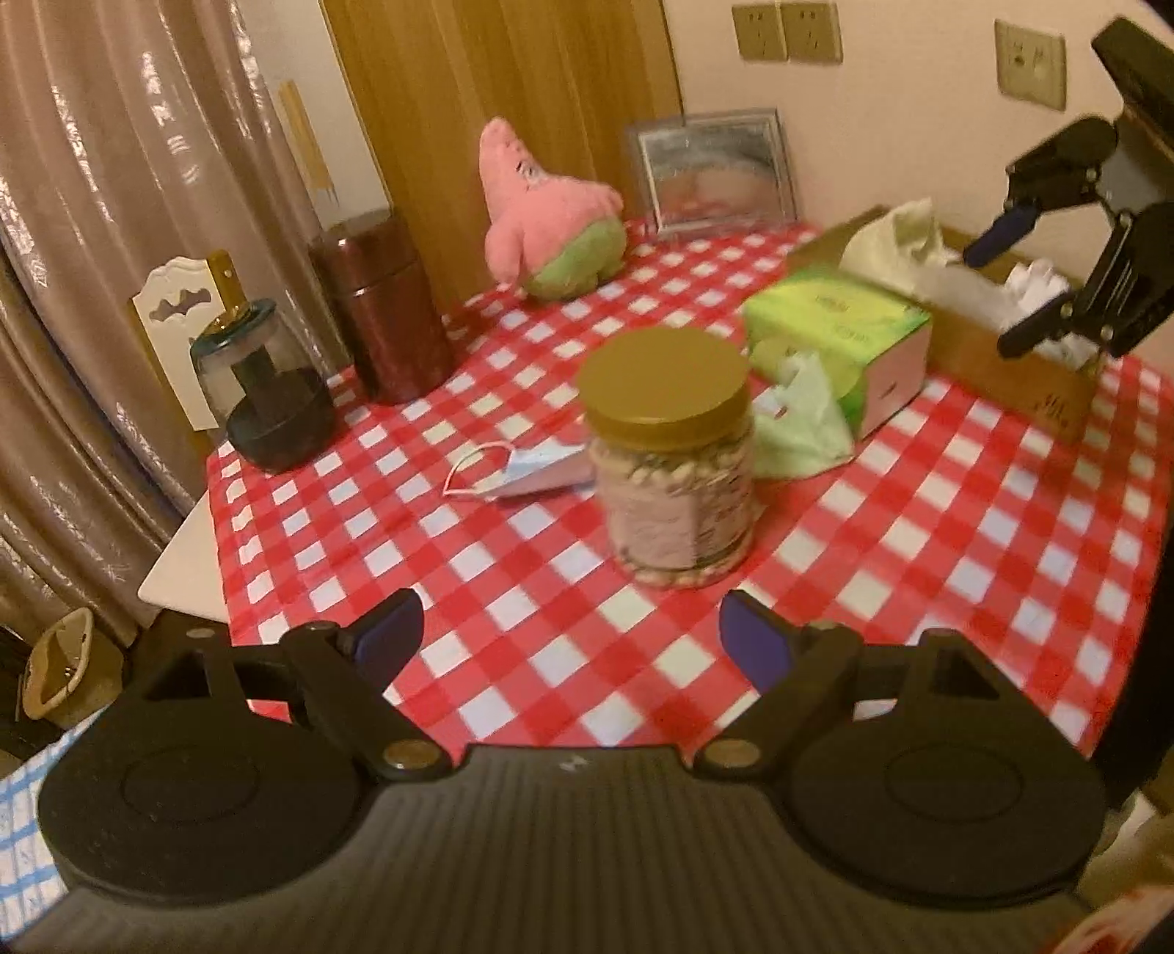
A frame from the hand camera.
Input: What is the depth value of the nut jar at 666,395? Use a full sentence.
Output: The depth at the nut jar at 666,395 is 0.274 metres.
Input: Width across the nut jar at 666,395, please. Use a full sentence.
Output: The physical width of the nut jar at 666,395 comes out to 0.089 metres.
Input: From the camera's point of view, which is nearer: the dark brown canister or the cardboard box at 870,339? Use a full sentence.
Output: Of the dark brown canister and the cardboard box at 870,339, the camera is closer to the cardboard box.
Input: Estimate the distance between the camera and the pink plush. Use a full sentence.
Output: The estimated depth of the pink plush from the camera is 0.586 metres.
